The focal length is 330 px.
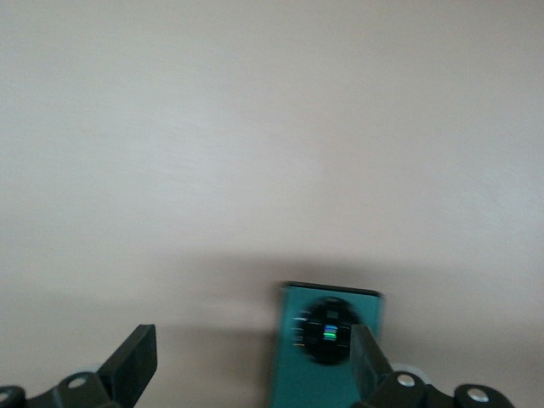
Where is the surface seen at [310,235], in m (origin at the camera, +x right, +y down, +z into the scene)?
(0.026, 0.020, 0.235)

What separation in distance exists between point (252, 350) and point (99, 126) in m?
0.192

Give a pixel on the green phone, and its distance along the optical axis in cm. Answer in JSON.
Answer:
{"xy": [327, 365], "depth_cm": 19.9}

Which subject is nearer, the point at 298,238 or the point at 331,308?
the point at 331,308

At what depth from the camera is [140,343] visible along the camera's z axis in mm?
133

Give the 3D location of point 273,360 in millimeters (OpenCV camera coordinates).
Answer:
(-1, 109, 234)

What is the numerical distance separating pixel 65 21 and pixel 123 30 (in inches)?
1.57

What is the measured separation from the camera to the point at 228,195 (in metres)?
0.234

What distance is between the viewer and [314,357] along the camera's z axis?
19.9 cm

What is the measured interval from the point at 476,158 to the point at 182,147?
0.705 feet

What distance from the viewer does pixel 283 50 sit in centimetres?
23.3

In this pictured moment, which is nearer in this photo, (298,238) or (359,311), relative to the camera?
(359,311)

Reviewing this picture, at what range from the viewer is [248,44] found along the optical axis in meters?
0.233

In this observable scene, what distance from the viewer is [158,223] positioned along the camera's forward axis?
0.758ft

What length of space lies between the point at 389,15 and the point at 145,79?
0.181 m

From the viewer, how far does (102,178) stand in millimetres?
229

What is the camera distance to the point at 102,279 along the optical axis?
229mm
